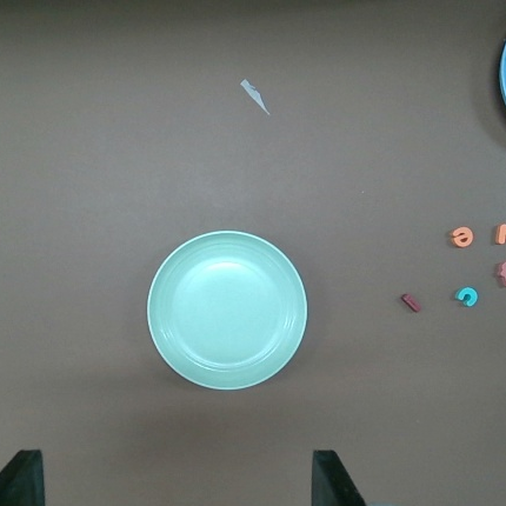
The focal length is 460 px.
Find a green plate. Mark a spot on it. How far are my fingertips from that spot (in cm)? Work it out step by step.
Where the fingertips would meet: at (178, 460), depth ≈ 16.4 cm
Green plate: at (228, 311), depth ≈ 58.5 cm
Ahead = object depth - fingertip depth = 58.5 - 16.4 = 42.1 cm
Right of the fingertips ≈ 3.8 cm
Down from the fingertips ≈ -3.2 cm
Total distance = √(ahead² + right² + down²) = √(42.1² + 3.8² + (-3.2)²) = 42.4 cm
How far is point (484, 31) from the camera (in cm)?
57.3
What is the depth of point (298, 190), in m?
0.582
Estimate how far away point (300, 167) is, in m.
0.581
